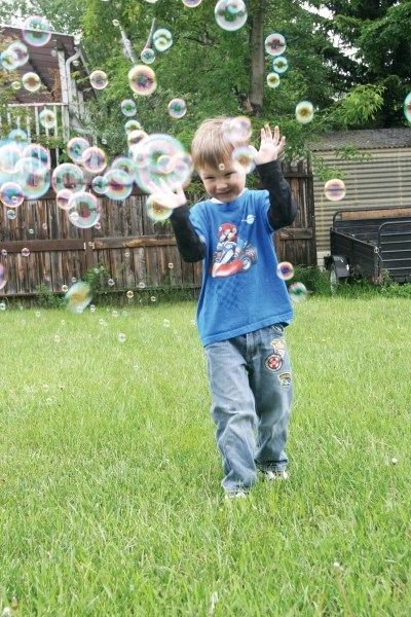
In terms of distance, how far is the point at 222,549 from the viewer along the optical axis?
6.89 ft

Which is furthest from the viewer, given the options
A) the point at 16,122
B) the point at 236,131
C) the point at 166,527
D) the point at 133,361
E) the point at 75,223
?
the point at 16,122

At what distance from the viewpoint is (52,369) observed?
5.20 m

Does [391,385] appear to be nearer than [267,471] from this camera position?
No

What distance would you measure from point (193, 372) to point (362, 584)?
3.14 metres

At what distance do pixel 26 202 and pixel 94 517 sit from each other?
30.4 ft

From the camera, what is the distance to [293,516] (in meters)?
2.31

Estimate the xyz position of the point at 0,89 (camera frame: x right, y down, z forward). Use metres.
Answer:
(-3.88, -4.13, 13.35)

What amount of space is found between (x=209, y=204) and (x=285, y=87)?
10.9 metres

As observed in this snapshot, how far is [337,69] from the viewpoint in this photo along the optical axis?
2100 cm

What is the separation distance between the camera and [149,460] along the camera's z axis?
3.05 metres

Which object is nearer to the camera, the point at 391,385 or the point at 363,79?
the point at 391,385

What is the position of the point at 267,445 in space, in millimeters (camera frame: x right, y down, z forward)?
(246, 543, 2791)

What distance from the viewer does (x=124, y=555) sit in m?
2.09

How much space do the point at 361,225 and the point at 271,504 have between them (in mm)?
9659

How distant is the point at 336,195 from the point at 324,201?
10374mm

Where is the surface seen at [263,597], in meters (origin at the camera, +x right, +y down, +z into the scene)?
(0.15, 0.72, 1.76)

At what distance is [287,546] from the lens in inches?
81.0

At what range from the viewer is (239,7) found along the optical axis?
5.79 m

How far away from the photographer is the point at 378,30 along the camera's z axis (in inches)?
739

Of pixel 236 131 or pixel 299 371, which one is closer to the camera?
pixel 236 131

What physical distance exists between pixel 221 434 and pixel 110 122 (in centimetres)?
1698

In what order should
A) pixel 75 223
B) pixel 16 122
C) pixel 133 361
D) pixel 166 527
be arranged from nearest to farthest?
pixel 166 527 → pixel 133 361 → pixel 75 223 → pixel 16 122
